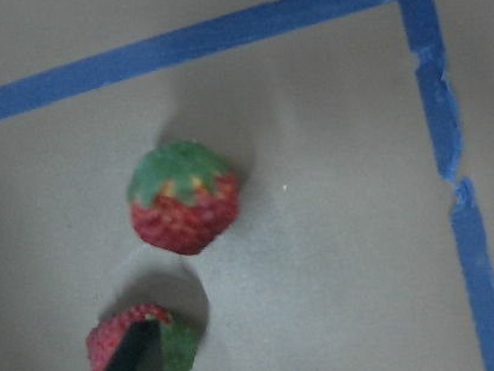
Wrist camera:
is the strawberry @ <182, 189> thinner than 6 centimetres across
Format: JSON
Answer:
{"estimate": true}
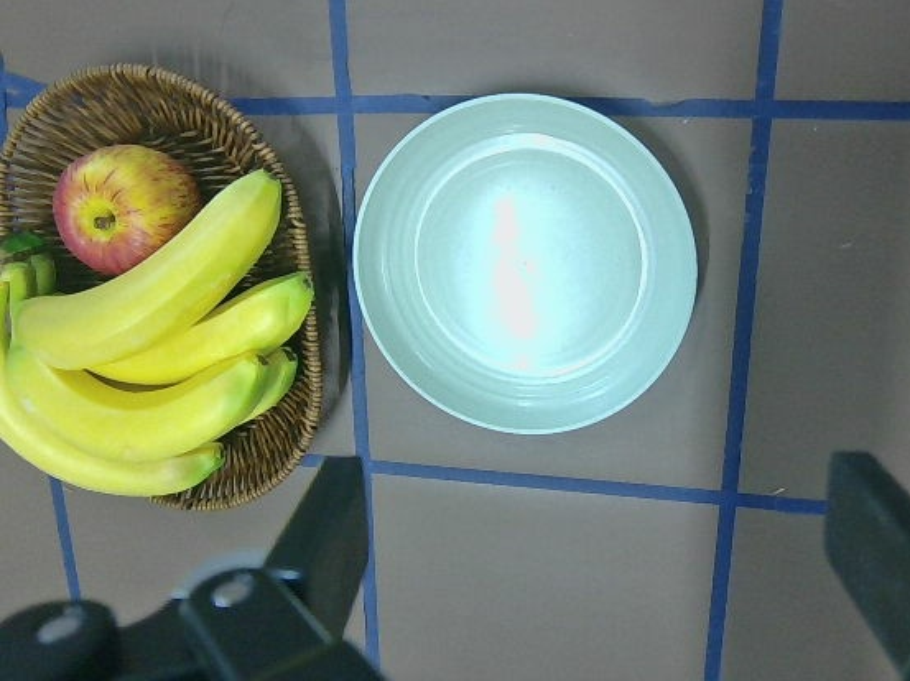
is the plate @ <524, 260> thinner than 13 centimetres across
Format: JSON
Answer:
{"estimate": false}
